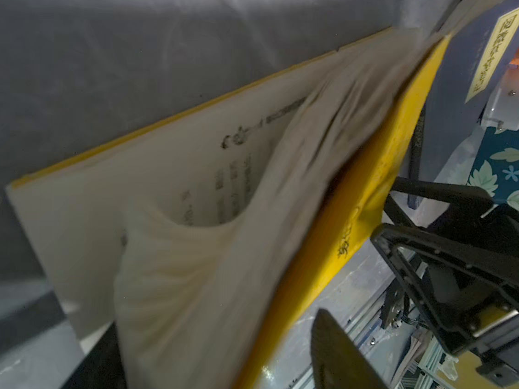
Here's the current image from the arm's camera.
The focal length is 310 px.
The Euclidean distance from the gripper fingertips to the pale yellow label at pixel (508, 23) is 33.0 centimetres.
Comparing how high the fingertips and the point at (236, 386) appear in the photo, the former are higher.
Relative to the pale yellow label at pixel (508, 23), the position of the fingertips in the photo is lower.
